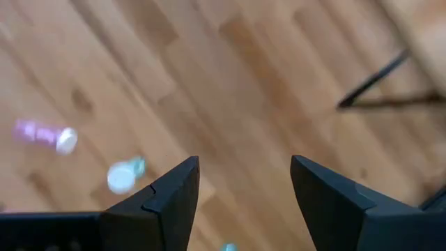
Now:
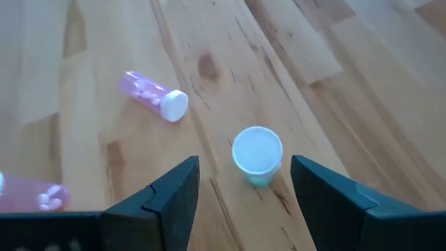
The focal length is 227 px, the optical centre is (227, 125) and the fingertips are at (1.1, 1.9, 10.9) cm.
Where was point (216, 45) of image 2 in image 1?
[81, 80]
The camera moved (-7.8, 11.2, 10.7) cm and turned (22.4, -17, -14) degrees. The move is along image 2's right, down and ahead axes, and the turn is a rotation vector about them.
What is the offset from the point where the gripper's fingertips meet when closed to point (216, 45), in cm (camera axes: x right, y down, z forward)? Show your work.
In image 1: (81, 80)
Lens distortion: small
Corrected for the turn = (81, 80) rotated by (-22.4, 17, 14) degrees = (168, 148)
Shift in y = 148 - 45 = 103 px
Pixels from centre = 148 - 125 = 23 px
Depth = (focal length × move down - pixels from centre × move ahead) / shift = (227 × 11.2 - 23 × 10.7) / 103 = (2542.4 - 246.1) / 103 = 2296.3 / 103 = 22.3 cm
Right of the camera = (x - centre x) × depth / focal length = (216 - 227) × 22.3 / 227 = -1.1 cm
Down from the camera = (y - centre y) × depth / focal length = (45 - 125) × 22.3 / 227 = -7.9 cm
From the fingertips = (right, down, depth) - fingertips = (-1.1, -7.9, 22.3) - (1.1, 1.9, 10.9) = (-2.2, -9.8, 11.4) cm
If I closed now, would that point be between the fingertips? no
